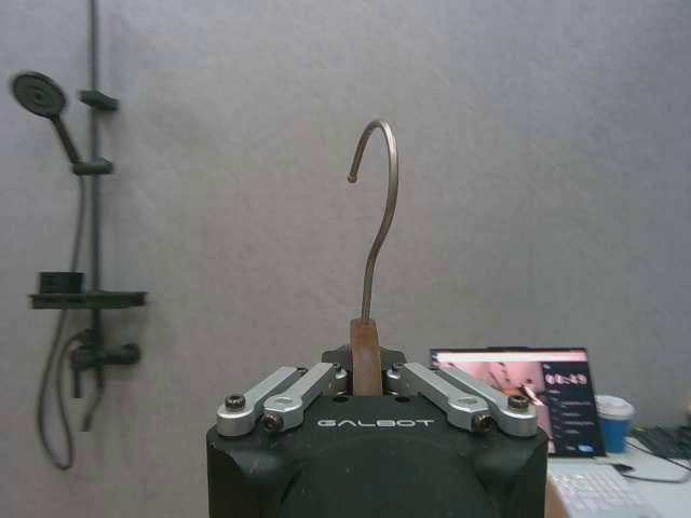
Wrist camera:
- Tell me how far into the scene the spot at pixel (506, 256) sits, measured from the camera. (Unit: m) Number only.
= 1.027
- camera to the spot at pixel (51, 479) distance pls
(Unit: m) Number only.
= 1.109
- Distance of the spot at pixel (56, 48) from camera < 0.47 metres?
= No
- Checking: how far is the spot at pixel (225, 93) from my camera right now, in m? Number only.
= 1.094
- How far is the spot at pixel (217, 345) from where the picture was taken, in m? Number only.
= 1.080
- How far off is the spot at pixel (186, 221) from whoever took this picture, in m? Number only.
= 1.095
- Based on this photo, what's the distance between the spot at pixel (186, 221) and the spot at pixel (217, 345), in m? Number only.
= 0.372
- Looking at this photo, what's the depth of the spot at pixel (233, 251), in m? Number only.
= 1.082
